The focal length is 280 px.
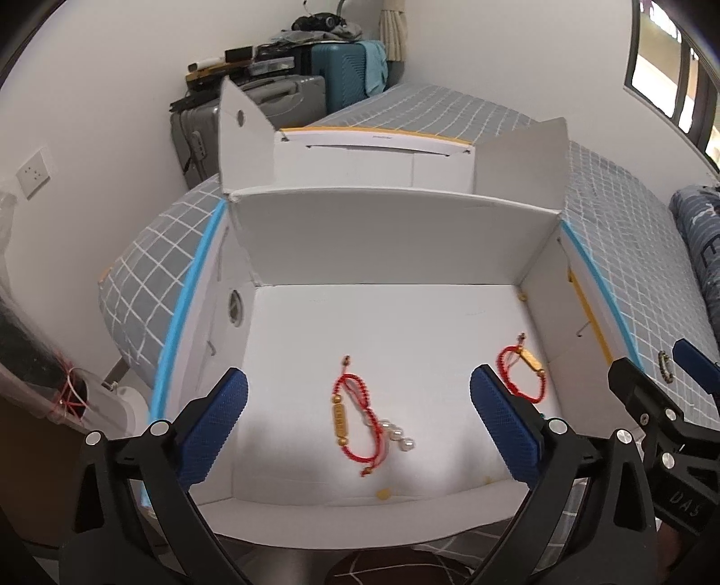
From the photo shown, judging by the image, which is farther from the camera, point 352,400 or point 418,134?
point 418,134

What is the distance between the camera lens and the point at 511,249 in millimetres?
269

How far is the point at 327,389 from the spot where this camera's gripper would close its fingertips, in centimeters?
11.9

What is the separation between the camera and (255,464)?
190 millimetres

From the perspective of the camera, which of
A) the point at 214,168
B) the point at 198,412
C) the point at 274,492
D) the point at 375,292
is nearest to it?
the point at 198,412

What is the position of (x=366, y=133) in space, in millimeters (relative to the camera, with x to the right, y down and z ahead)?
(14, -262, 394)

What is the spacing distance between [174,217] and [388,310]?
0.364 meters

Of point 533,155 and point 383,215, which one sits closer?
point 383,215

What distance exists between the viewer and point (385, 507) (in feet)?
0.565

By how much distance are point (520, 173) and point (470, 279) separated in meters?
0.168

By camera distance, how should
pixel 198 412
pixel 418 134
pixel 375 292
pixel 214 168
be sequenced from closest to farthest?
pixel 198 412, pixel 375 292, pixel 418 134, pixel 214 168

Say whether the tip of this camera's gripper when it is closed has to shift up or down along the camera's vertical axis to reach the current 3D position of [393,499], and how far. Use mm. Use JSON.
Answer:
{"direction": "down", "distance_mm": 131}

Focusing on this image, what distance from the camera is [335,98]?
2.525 feet

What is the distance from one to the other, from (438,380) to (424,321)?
6.7 centimetres

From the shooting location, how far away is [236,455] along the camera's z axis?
19.2cm

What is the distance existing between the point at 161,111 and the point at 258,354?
787 millimetres

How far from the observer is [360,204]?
0.224 meters

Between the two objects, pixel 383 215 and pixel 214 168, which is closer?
pixel 383 215

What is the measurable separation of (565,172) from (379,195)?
0.216 meters

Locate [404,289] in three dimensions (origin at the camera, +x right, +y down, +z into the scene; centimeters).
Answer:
(5.2, -0.7, 30.7)

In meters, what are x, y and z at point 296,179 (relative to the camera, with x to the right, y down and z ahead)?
(-0.098, -0.186, 0.409)

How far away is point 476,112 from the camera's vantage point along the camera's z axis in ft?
2.612

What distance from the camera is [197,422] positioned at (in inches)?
2.72

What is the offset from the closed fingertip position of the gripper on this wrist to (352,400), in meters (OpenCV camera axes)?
(-0.004, 0.057, 0.101)

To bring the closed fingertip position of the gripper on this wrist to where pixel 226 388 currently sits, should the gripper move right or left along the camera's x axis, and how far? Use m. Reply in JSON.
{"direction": "left", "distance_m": 0.049}

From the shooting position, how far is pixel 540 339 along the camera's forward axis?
10.77 inches

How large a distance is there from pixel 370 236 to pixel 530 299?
216mm
